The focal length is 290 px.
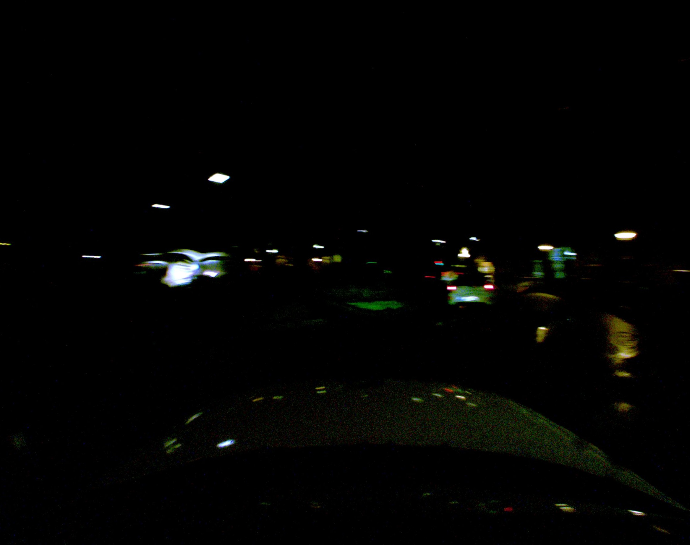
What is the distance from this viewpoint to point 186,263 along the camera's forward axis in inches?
840

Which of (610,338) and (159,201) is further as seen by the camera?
(159,201)

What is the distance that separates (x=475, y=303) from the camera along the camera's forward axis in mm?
10452

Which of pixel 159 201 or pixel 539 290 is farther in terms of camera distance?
pixel 539 290

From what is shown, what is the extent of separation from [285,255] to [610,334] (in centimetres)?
5814

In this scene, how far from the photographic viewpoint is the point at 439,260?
3964 centimetres

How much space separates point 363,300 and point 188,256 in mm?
15456

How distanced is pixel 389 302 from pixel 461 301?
2.76m

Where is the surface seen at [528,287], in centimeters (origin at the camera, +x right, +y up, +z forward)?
(1518, -122, 2317)

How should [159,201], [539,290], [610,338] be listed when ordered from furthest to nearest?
[539,290]
[159,201]
[610,338]

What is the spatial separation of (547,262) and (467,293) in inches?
914

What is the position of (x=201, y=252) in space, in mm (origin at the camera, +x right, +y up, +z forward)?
(-10893, 1531, 22194)

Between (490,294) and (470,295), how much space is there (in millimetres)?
698

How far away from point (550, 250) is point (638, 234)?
34.5 ft

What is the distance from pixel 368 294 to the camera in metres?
12.7

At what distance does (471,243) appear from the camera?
3885 cm

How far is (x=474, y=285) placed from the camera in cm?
1056

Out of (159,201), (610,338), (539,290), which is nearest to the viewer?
(610,338)

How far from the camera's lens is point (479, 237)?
37.9m

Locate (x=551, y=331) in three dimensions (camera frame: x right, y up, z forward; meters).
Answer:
(5.21, -1.46, 7.03)

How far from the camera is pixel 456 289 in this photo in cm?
1094

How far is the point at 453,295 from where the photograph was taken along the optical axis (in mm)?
11013
